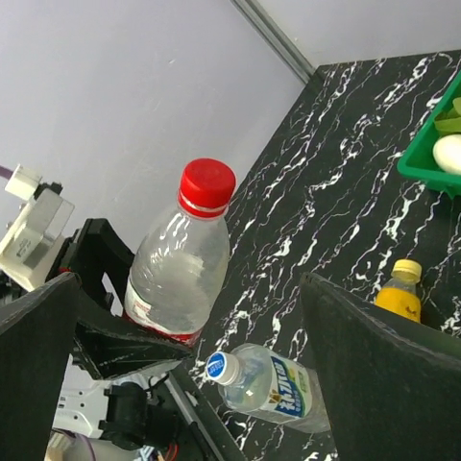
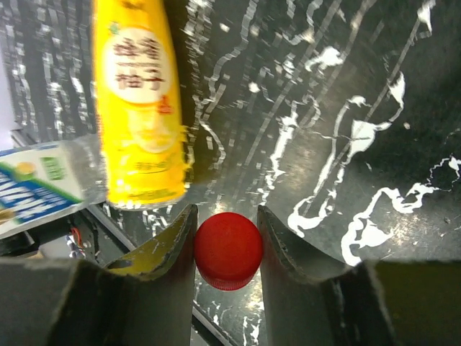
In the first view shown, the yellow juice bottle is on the right.
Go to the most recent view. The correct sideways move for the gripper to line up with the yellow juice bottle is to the left.
